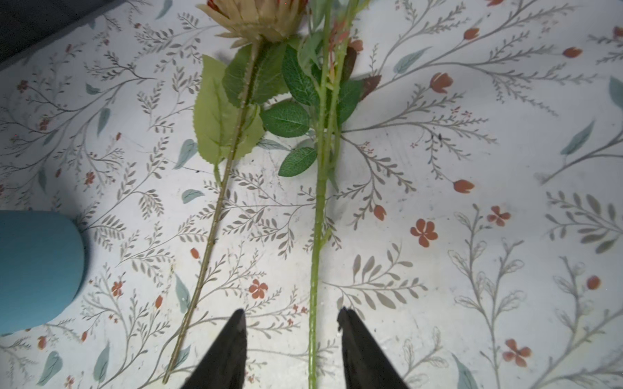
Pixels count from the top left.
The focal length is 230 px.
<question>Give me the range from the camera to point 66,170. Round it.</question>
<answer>Roughly 0.23 m.</answer>
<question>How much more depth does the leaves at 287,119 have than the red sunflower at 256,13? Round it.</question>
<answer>Roughly 0.03 m.</answer>
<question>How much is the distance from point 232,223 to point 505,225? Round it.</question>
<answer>Roughly 0.19 m.</answer>
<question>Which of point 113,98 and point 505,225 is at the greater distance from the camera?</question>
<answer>Point 113,98.</answer>
